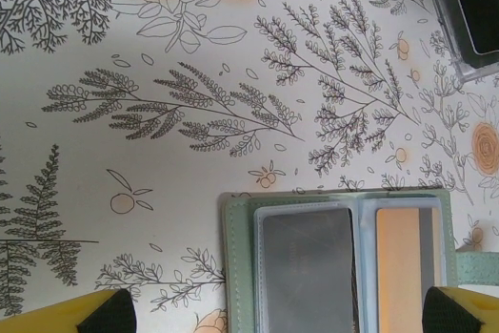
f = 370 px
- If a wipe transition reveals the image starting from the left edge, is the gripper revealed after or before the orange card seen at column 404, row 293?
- Before.
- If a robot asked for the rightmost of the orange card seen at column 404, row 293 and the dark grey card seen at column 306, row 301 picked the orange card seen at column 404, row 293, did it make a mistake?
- No.
